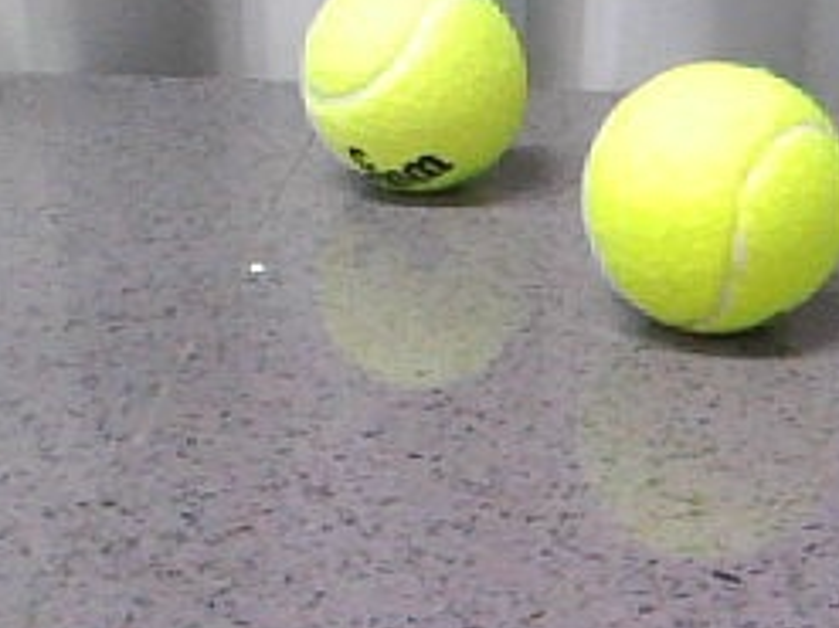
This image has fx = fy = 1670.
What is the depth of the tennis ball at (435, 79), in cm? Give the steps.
Actual size ≈ 6.7 cm
Opposite edges: (300, 79), (524, 79)
Size in pixels = 524 − 300 = 224 px
Distance = focal length × actual size ÷ size in pixels = 1670 × 6.7 ÷ 224 = 50.0 cm
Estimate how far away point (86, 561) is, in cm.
31.4
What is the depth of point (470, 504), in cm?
34.0
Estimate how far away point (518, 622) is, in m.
0.30
